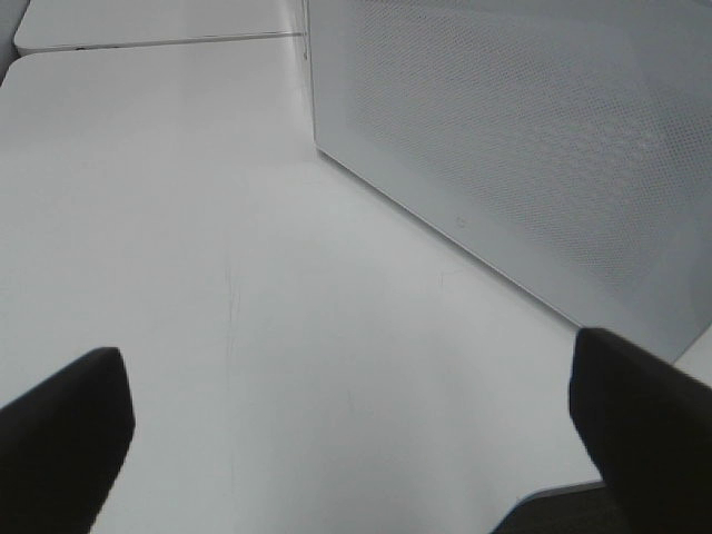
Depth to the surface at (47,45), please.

69.1 centimetres

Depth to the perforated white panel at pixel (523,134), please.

34.2 centimetres

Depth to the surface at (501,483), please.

34.0 centimetres

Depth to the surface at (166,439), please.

35.9 centimetres

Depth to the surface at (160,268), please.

45.4 centimetres

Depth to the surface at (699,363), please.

39.3 centimetres

